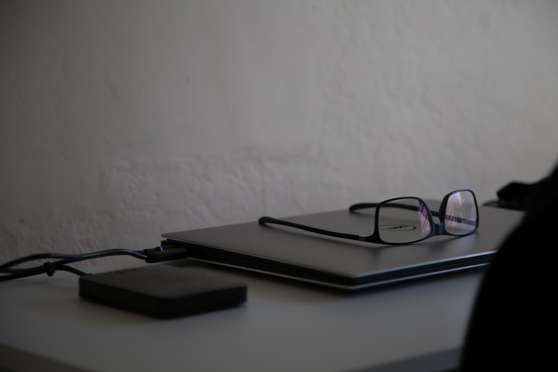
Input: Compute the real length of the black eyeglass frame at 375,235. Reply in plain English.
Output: around 0.21 metres
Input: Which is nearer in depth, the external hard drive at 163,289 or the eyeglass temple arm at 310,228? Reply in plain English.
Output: The external hard drive, by the look of it.
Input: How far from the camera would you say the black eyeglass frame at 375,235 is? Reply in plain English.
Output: Around 0.89 metres.
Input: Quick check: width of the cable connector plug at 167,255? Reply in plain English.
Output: Roughly 0.01 metres.
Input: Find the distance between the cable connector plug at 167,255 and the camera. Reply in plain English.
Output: That's 0.94 metres.
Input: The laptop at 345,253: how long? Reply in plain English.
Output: I'd guess 0.30 metres.
